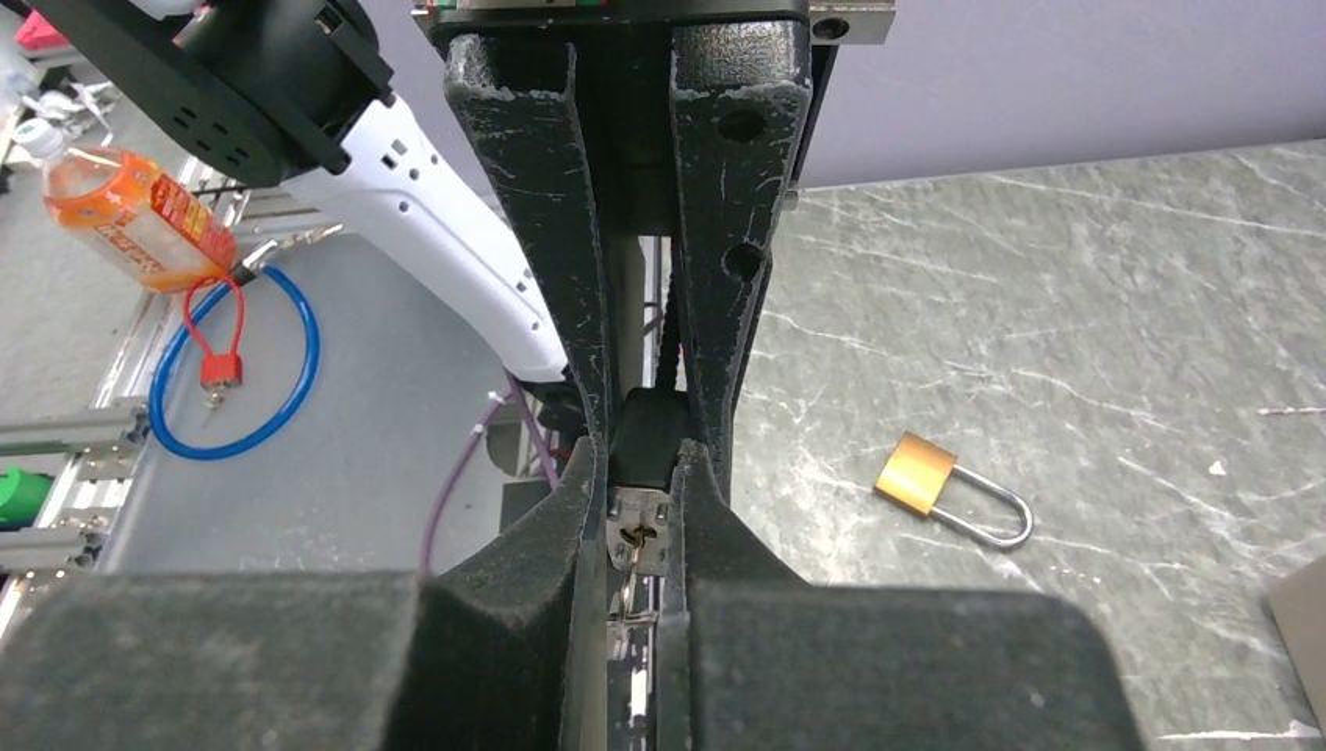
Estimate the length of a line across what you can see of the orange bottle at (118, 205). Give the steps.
Physical size ~ 9.9 cm
Edges: (90, 244), (151, 161)
Apparent size = sqrt((151 - 90)**2 + (244 - 161)**2) = 103 px
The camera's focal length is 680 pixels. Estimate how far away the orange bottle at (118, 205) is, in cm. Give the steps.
Distance from the camera = focal length * physical size / apparent size = 680 * 9.9 / 103 = 65.4 cm
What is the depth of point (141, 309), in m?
0.749
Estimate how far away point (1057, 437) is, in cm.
54.6
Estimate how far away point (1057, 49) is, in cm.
60.3
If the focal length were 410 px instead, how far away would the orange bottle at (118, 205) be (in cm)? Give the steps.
Distance from the camera = focal length * physical size / apparent size = 410 * 9.9 / 103 = 39.4 cm
